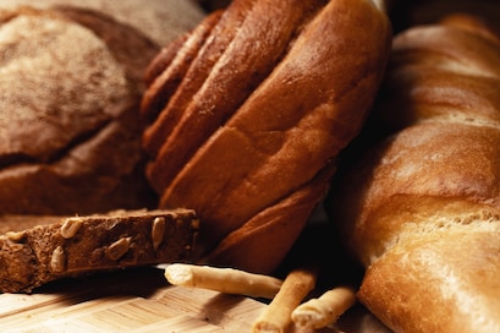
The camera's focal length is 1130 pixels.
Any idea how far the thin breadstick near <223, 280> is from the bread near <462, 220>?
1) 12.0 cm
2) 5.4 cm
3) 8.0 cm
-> 1
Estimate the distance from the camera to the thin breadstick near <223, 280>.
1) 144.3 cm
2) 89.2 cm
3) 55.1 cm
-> 3
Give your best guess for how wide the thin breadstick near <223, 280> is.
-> 1.2 cm
